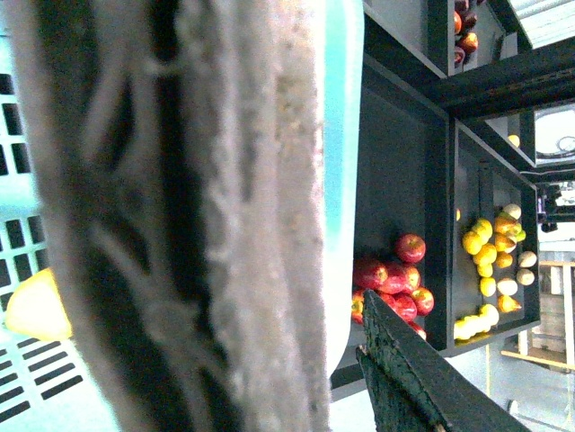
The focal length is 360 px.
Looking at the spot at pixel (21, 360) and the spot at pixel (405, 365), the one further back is the spot at pixel (21, 360).
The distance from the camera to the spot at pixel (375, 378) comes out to 0.085 m.
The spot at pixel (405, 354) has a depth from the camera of 0.075 m.
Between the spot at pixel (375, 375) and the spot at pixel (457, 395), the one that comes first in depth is the spot at pixel (457, 395).
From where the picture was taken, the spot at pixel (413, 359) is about 0.073 m away.
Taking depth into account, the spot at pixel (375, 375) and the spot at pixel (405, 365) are 0.014 m apart.
